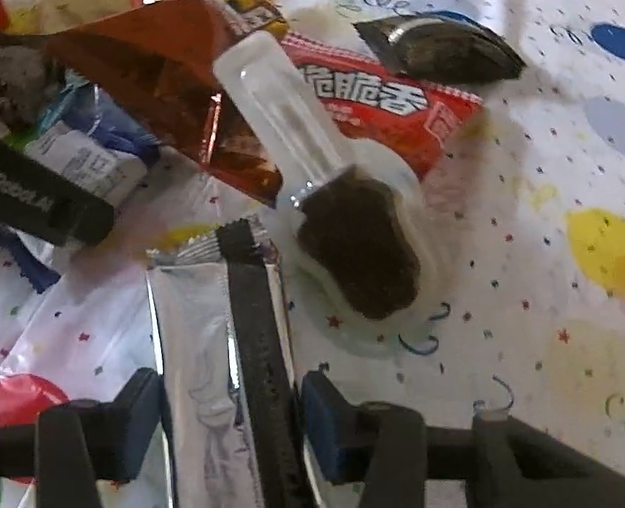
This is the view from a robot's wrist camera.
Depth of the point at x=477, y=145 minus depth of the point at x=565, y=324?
45 mm.

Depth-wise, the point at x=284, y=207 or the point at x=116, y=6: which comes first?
The point at x=284, y=207.

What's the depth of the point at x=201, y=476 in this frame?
125 mm.

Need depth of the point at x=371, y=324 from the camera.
192 mm.

